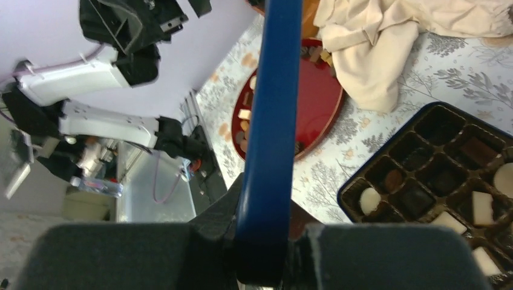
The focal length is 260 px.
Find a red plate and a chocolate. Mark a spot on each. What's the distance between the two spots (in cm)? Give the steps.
Red plate: at (321, 96), depth ≈ 51.0 cm
Chocolate: at (478, 151), depth ≈ 29.5 cm
Difference across the image ≈ 16.6 cm
Depth difference = 51.0 − 29.5 = 21.5 cm
Straight-line distance = √(difference across the image² + depth difference²) = √(16.6² + 21.5²) = 27.2 cm
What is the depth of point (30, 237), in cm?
189.2
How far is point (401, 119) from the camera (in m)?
0.39
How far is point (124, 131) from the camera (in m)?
0.60
